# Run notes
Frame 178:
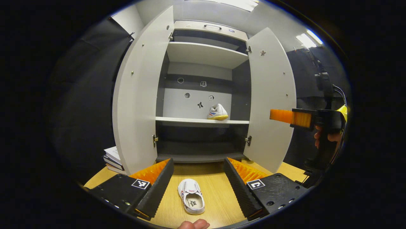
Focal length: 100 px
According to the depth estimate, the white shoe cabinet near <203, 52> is 0.475 m from the camera.
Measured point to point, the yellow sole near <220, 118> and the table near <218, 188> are 0.358 m apart.
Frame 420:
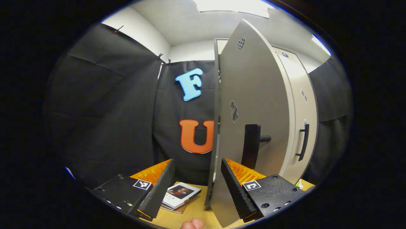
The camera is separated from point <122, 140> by 0.487 m.
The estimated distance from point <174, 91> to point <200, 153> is 0.605 m.
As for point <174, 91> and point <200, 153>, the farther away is point <174, 91>.
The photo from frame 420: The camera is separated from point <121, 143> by 0.481 m.
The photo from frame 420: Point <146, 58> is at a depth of 0.643 m.
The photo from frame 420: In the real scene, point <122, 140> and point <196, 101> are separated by 0.629 m, point to point.
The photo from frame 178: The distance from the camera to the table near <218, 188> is 0.335 m.
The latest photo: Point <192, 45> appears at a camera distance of 1.378 m.
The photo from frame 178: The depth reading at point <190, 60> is 0.584 m.
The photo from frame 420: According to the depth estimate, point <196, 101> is 0.773 m from the camera.
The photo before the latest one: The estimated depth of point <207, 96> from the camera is 0.685 m.
